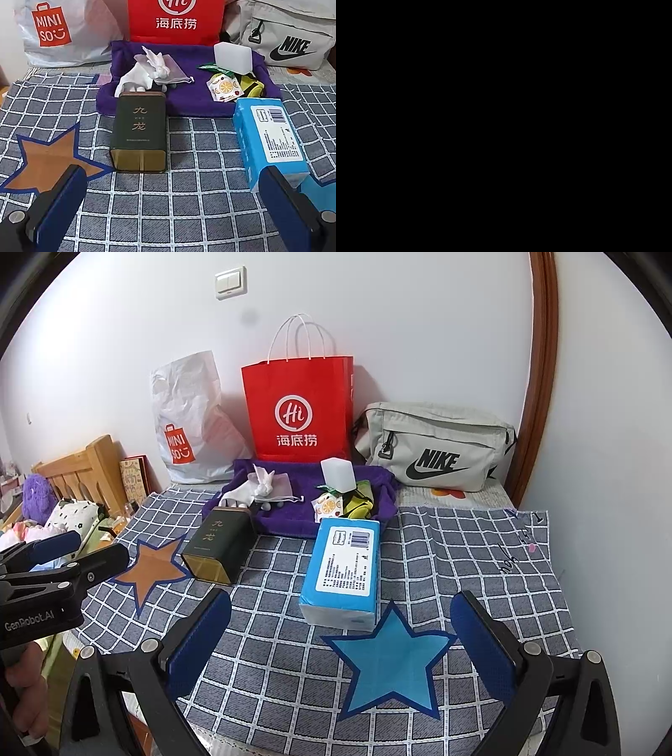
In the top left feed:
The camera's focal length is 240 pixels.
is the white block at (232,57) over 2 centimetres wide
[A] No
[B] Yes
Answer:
[B] Yes
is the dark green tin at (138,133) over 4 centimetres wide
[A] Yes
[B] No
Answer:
[A] Yes
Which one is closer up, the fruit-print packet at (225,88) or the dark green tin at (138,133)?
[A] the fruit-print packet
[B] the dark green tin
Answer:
[B] the dark green tin
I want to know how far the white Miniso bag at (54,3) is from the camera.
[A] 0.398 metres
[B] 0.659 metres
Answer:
[A] 0.398 metres
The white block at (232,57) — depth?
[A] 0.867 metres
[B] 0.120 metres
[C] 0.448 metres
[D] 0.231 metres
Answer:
[C] 0.448 metres
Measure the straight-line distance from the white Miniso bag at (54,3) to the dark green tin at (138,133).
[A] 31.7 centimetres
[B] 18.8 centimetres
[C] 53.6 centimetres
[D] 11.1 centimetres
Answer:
[A] 31.7 centimetres
